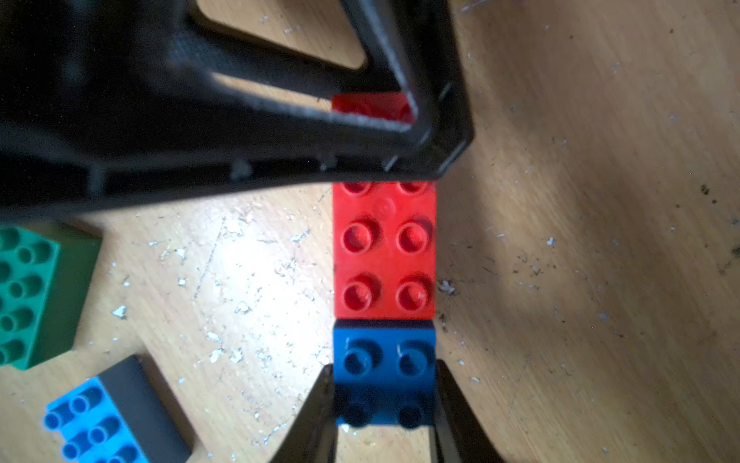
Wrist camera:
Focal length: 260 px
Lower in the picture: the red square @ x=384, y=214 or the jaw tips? the jaw tips
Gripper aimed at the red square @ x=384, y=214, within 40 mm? no
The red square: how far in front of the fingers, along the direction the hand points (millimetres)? 7 mm
